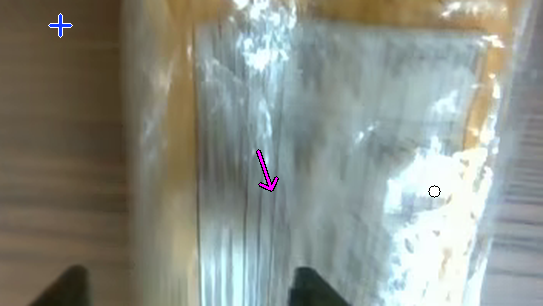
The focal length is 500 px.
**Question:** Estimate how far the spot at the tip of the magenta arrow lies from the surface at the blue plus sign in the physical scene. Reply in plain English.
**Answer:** Just about 6.8 cm.

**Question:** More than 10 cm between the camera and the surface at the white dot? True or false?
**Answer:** True.

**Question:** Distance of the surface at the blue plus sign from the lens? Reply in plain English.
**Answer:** Its depth is about 11.5 cm.

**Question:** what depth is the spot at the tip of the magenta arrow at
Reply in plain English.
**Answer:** Depth: 13.2 cm.

